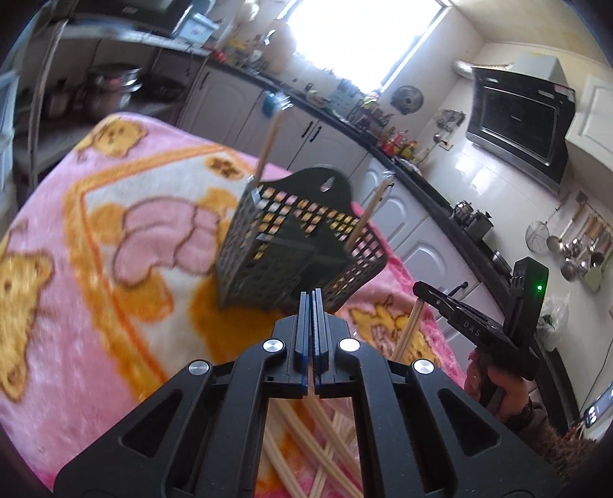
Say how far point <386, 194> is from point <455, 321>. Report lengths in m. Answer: 1.119 meters
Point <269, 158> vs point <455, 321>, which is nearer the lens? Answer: point <455, 321>
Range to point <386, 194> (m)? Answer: 1.208 meters
